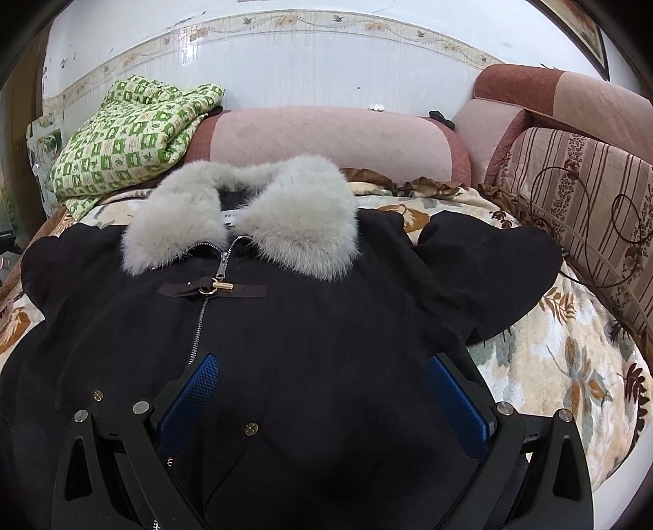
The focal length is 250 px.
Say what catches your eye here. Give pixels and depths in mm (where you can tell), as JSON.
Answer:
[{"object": "folded green-checked quilt", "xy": [126, 134]}, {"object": "black coat", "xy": [310, 326], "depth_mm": 211}, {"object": "leaf-patterned blanket", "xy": [571, 359]}, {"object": "grey fur collar", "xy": [245, 220], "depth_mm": 291}, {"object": "striped cushion", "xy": [606, 197]}]

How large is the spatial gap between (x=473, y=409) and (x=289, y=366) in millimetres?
135

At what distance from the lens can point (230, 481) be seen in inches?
3.95

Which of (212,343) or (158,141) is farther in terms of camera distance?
(158,141)

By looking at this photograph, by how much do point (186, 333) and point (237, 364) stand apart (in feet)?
0.221

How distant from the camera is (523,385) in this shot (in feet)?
0.571

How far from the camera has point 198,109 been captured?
0.489 m

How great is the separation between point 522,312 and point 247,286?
1.054 ft

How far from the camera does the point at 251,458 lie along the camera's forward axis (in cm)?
11.4

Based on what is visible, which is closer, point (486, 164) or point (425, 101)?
point (486, 164)

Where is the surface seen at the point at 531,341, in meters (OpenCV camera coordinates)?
(0.252, 0.072, 0.217)

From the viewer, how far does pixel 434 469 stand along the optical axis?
111mm

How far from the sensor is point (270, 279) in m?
0.259

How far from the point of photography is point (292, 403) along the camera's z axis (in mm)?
151

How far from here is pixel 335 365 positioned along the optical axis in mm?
181

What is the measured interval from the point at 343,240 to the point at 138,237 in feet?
0.858

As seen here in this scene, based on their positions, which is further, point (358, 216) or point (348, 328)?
point (358, 216)

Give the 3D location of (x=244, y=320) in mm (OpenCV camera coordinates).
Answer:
(-69, 35, 215)
